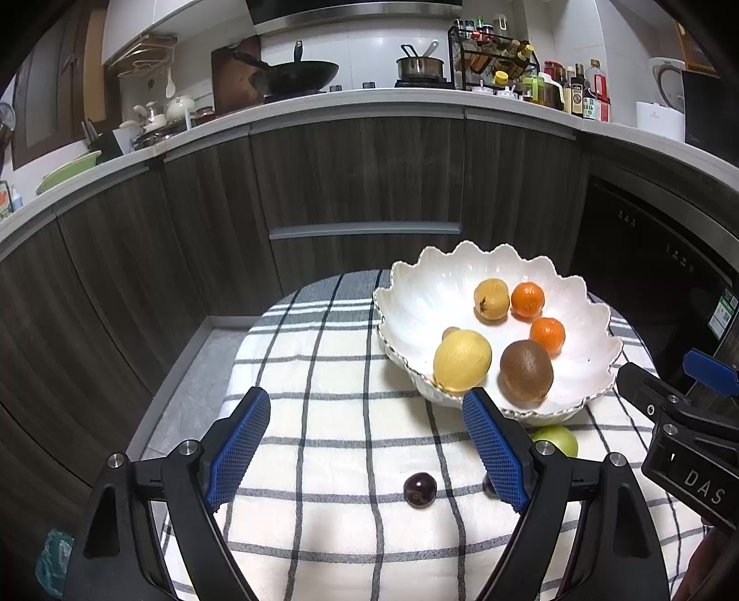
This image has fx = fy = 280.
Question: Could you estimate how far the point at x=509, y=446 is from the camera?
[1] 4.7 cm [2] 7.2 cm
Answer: 2

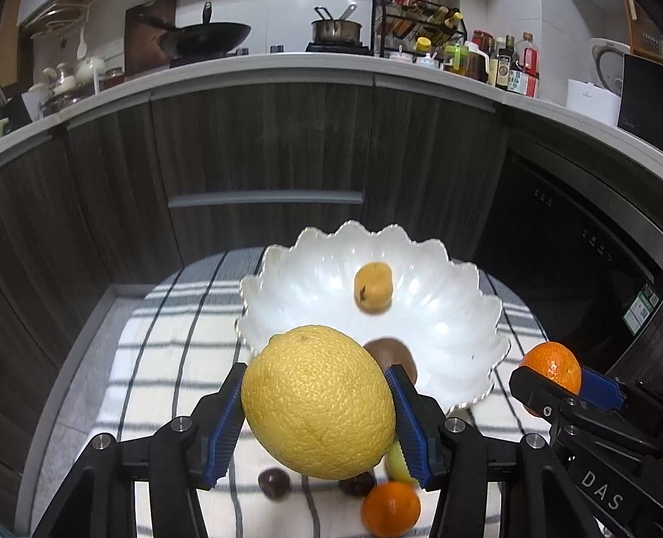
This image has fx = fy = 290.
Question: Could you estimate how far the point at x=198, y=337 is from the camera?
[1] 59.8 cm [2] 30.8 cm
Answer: 2

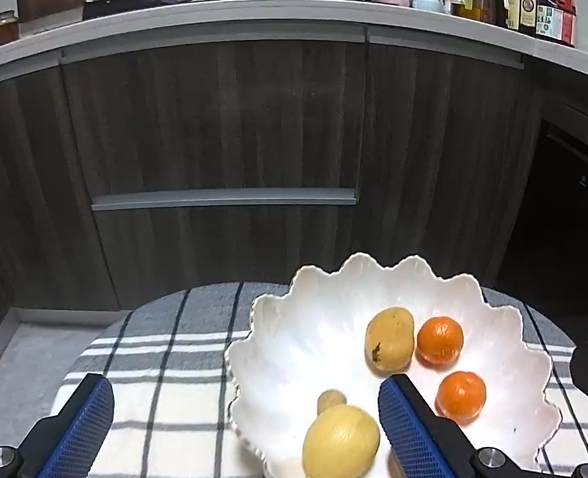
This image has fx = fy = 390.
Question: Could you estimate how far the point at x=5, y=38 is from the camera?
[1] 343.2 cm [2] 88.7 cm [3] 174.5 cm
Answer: 2

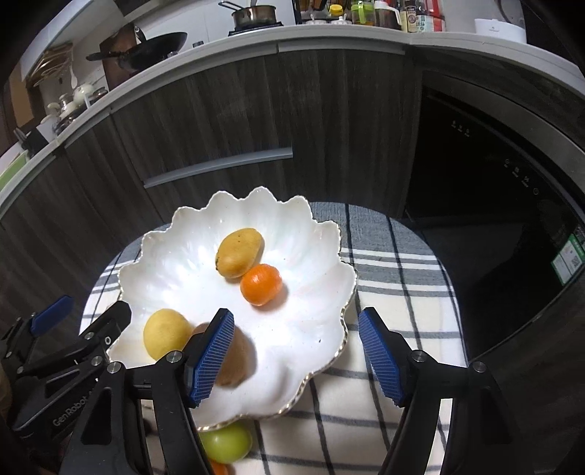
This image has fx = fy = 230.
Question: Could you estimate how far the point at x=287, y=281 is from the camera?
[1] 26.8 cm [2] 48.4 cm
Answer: 1

